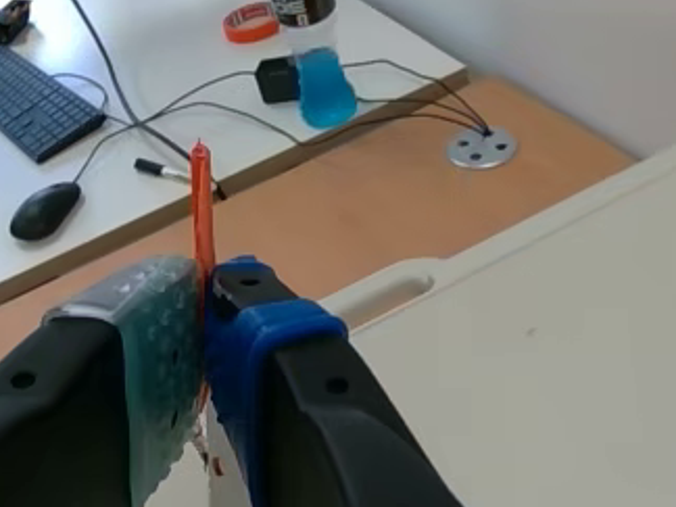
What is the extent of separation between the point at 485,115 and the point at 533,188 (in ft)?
0.492

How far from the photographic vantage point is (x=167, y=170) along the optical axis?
98.7 centimetres

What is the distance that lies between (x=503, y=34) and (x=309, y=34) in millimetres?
230

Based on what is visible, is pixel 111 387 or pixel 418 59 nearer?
pixel 111 387

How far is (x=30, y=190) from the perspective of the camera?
3.368 feet

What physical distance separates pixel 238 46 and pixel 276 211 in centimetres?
40.0

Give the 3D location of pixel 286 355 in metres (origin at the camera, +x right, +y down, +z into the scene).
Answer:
(-0.006, 0.013, 0.100)

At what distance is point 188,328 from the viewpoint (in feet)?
0.397

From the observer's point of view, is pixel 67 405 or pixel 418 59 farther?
pixel 418 59

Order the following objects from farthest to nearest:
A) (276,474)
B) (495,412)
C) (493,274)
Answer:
(493,274) → (495,412) → (276,474)

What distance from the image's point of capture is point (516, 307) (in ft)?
1.452

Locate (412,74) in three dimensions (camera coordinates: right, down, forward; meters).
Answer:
(0.092, -0.228, 1.050)

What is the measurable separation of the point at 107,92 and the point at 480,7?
21.43 inches

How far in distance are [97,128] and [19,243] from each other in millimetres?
235

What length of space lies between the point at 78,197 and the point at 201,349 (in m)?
0.909

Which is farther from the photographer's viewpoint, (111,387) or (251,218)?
(251,218)

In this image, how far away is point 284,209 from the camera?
2.980ft

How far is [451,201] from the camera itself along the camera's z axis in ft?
2.840

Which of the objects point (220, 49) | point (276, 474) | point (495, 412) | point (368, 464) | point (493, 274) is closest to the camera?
point (368, 464)

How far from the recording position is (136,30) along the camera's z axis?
1.337 m

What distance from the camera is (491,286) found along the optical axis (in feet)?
1.497

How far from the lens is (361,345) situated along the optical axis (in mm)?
442

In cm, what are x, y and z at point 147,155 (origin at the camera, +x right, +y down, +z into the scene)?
(-24.3, -12.4, 102.7)
